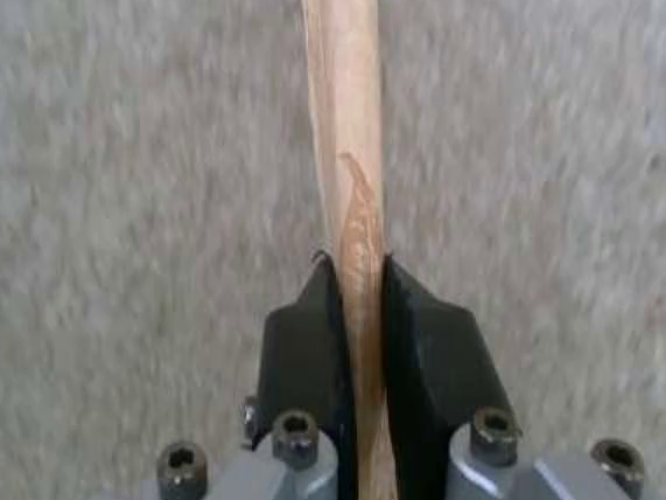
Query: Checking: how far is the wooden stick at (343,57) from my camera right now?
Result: I'd say 134 mm.
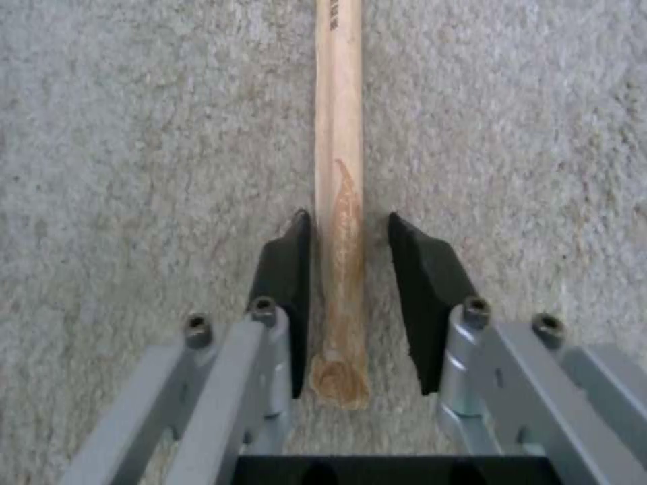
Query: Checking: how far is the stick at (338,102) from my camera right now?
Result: I'd say 121 mm.
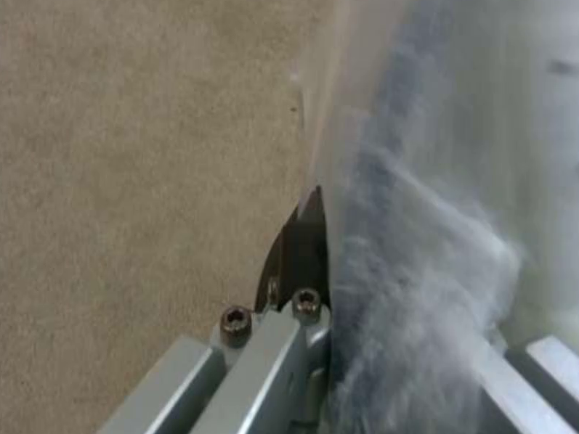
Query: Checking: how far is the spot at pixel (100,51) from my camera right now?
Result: I'd say 549 mm.
